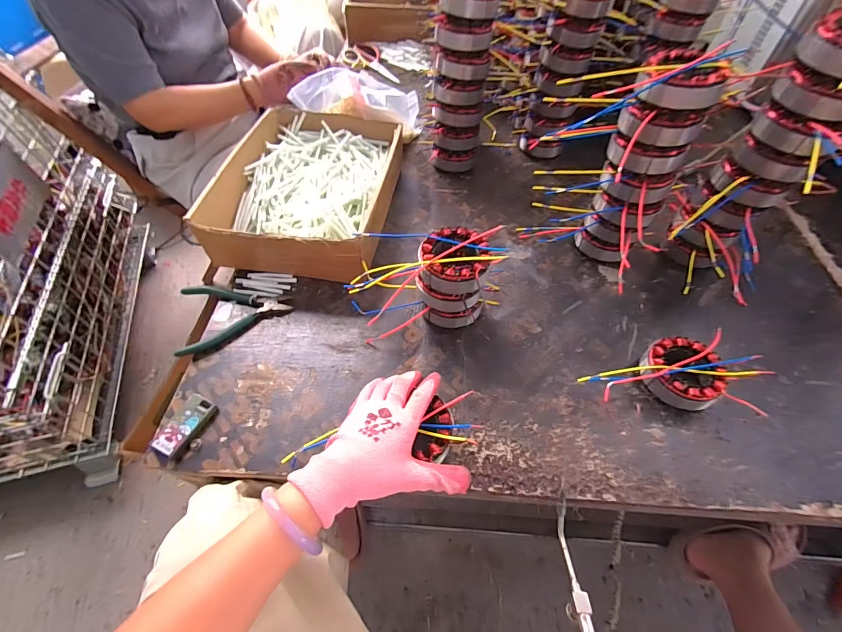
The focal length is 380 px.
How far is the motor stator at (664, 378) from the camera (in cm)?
45.7
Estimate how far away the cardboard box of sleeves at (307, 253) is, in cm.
62.7
